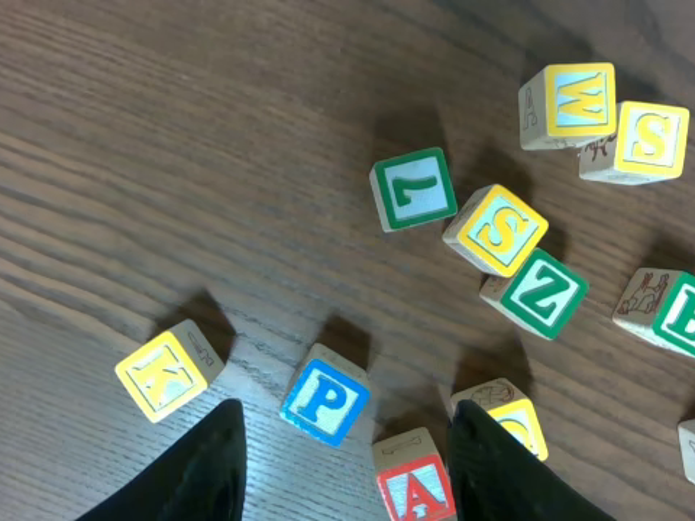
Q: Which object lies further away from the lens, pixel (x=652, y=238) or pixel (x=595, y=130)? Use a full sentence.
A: Of pixel (x=652, y=238) and pixel (x=595, y=130), the more remote from the camera is pixel (x=652, y=238).
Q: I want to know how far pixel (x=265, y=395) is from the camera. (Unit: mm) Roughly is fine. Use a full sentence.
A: The image puts pixel (x=265, y=395) at a depth of 231 millimetres.
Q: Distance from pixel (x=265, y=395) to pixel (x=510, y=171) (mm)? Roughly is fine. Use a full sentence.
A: Measured in 3D, the distance from pixel (x=510, y=171) to pixel (x=265, y=395) is 162 millimetres.
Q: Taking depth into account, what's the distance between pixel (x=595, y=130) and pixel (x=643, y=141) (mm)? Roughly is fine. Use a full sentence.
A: The Euclidean distance from pixel (x=595, y=130) to pixel (x=643, y=141) measures 21 millimetres.
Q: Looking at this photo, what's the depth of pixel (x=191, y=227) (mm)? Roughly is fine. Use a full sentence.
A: From where the picture was taken, pixel (x=191, y=227) is about 227 millimetres away.
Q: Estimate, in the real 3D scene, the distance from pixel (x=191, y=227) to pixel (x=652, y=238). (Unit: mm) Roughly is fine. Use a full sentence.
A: The distance separating pixel (x=191, y=227) and pixel (x=652, y=238) is roughly 226 millimetres.
